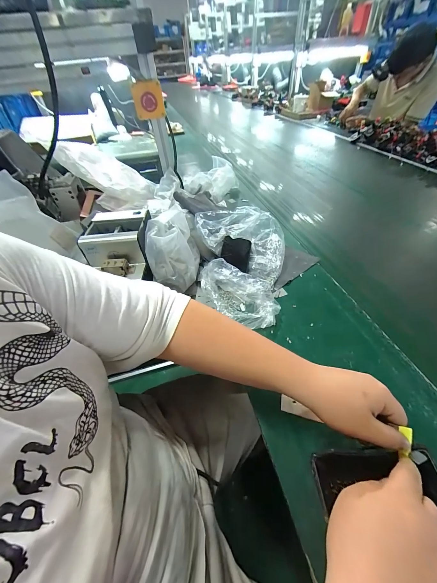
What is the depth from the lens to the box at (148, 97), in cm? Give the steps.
Edges: (144, 80), (152, 120)
Physical size parallel to the image plane ~ 10.4 cm
Size in the image = sqrt((152 - 144)**2 + (120 - 80)**2) = 41 px
Focal length ~ 230 px
Distance = focal length * physical size / size in the image = 230 * 10.4 / 41 = 58.3 cm
